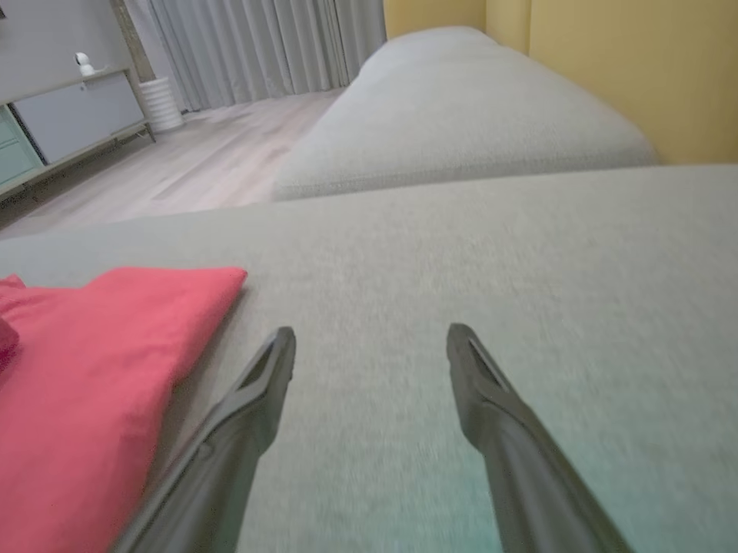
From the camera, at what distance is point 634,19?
0.609 meters

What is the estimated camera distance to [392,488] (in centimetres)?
13.0

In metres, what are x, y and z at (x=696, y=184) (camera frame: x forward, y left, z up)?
(0.292, -0.251, 0.071)

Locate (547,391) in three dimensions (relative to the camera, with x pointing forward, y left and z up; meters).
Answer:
(0.152, -0.073, -0.047)

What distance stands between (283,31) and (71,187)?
204.4cm

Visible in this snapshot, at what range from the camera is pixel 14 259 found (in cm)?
38.2

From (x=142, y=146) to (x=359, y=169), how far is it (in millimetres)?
2804

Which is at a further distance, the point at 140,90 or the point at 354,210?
the point at 140,90

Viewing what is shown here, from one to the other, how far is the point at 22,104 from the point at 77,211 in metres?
0.659

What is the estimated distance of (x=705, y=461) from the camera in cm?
12.2

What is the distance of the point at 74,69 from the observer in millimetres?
2461

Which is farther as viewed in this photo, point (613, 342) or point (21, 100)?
point (21, 100)

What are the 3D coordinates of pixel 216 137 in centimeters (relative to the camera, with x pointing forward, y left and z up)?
(253.9, 100.0, 91.1)

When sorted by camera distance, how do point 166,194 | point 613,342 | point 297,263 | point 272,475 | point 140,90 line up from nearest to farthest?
point 272,475
point 613,342
point 297,263
point 166,194
point 140,90

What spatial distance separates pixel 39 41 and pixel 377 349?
3.193 m

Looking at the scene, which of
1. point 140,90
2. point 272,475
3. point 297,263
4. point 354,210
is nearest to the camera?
point 272,475

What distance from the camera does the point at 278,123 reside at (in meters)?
2.547

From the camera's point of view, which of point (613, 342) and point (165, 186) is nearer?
point (613, 342)

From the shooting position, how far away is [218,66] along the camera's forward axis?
336.5cm

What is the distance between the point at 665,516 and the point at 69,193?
8.589 ft

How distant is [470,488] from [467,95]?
2.224ft

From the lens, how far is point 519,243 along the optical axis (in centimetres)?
24.4

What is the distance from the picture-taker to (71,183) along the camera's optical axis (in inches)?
86.10
